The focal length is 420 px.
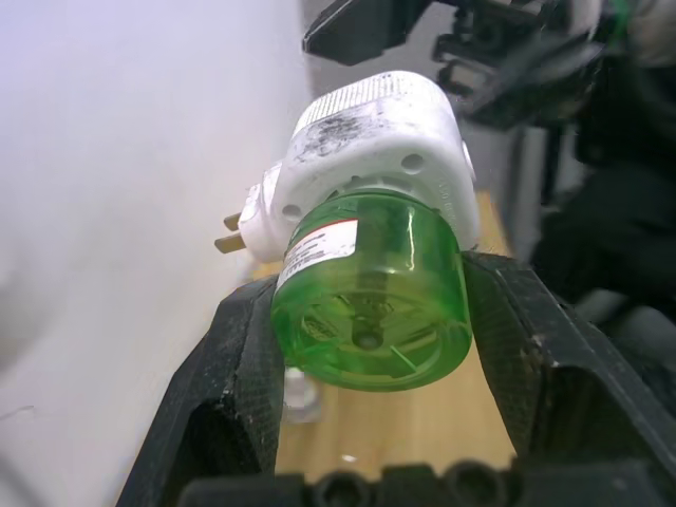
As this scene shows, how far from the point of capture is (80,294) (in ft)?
0.83

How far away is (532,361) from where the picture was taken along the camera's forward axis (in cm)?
6.3

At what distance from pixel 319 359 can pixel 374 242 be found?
0.097 ft

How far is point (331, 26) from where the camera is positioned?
0.16m

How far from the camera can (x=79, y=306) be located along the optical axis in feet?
0.83

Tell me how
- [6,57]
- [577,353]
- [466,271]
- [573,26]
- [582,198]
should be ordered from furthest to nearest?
[582,198], [6,57], [573,26], [466,271], [577,353]

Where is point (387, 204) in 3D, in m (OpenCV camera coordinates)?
(0.010, -0.010, 0.090)

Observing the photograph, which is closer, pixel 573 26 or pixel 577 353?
pixel 577 353

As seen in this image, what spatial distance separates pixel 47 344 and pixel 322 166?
0.22 meters

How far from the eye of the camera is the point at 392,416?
310mm

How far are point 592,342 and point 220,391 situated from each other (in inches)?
2.24

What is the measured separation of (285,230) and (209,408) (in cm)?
6.1

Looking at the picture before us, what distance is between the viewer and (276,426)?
8.0cm

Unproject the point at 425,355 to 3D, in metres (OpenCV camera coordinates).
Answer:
(0.018, 0.022, 0.089)

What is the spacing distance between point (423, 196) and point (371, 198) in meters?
0.02

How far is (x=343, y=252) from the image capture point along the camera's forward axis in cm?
7.9

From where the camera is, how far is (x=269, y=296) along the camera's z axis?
0.291 feet

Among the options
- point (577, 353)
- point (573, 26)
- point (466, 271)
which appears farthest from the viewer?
point (573, 26)

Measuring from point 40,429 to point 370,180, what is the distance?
24.5 cm

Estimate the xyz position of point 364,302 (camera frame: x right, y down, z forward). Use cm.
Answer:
(0.5, 1.0, 7.9)

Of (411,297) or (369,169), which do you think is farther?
(369,169)

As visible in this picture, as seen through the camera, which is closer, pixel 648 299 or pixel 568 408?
pixel 568 408

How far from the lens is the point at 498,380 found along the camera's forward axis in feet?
0.25
